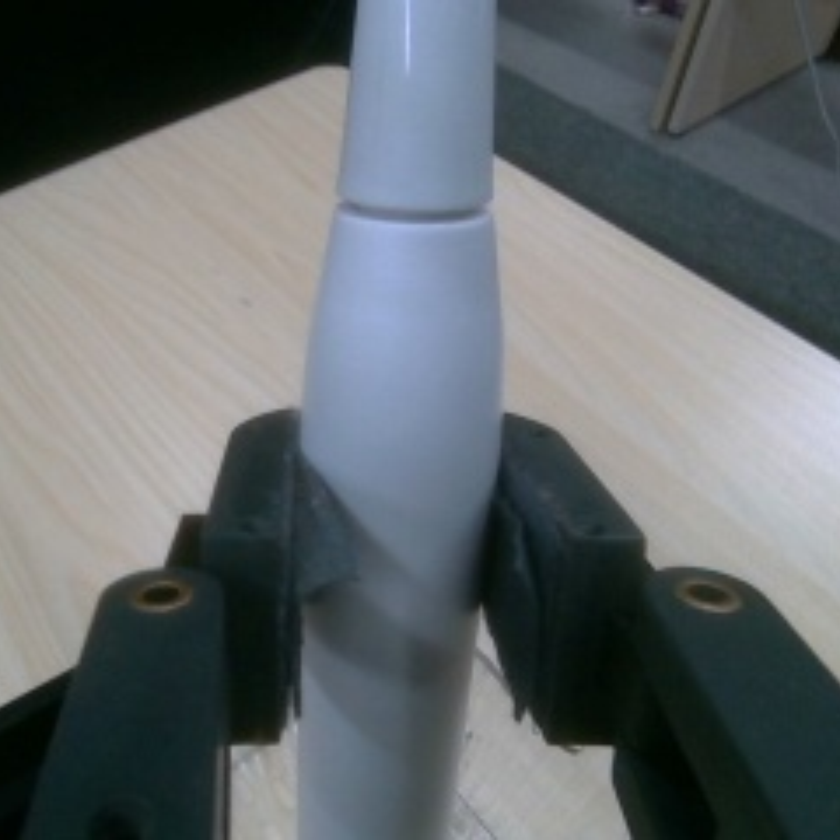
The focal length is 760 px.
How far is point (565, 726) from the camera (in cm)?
7.6
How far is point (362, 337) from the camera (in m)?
0.08
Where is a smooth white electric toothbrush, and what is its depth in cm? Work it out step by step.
Position in the image: (404, 386)
Opposite edges: (302, 418), (498, 421)
Size in the image = sqrt((498 - 302)**2 + (421 - 418)**2) = 196 px
Physical size ~ 2.3 cm
Depth = focal length * physical size / size in the image = 760 * 2.3 / 196 = 8.9 cm
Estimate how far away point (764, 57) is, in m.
1.47
